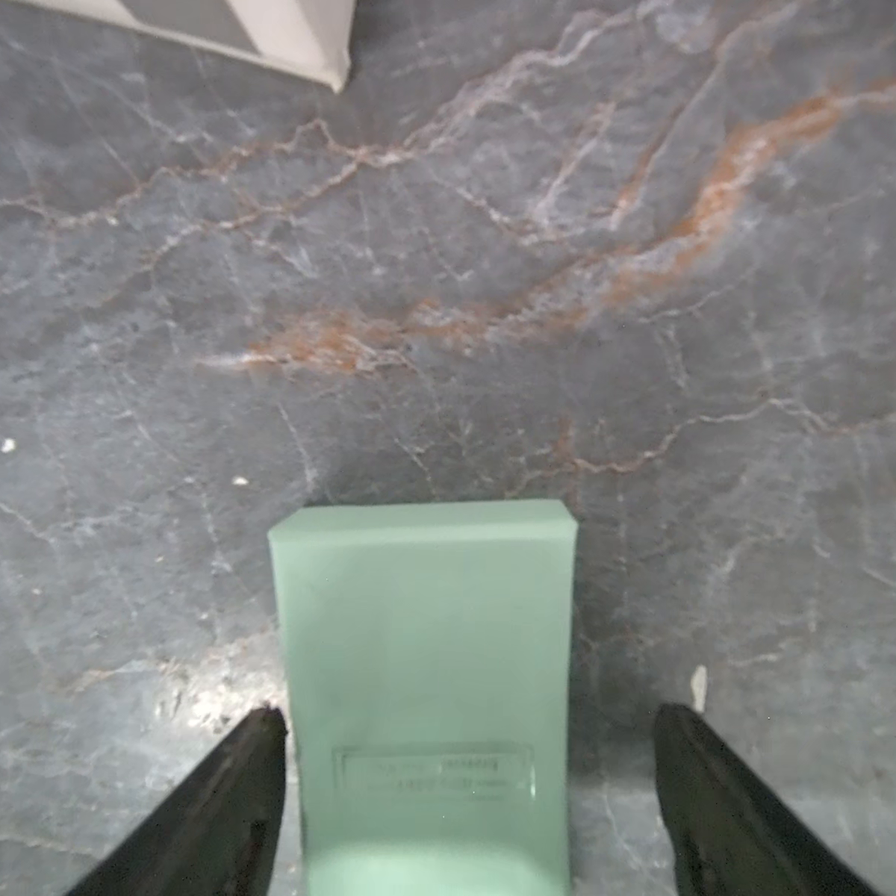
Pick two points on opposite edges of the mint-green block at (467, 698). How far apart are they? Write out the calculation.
Actual size ≈ 4.7 cm
Edge pixels: (289, 698), (567, 698)
Size in pixels = 567 - 289 = 278 px
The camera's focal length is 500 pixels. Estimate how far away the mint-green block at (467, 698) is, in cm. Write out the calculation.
Depth = focal length × actual size / size in pixels = 500 × 4.7 / 278 = 8.5 cm
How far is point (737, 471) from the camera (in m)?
0.10
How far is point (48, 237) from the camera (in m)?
0.09
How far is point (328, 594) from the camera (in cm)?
8.3
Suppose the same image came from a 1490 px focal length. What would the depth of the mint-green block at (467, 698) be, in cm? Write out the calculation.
Depth = focal length × actual size / size in pixels = 1490 × 4.7 / 278 = 25.2 cm
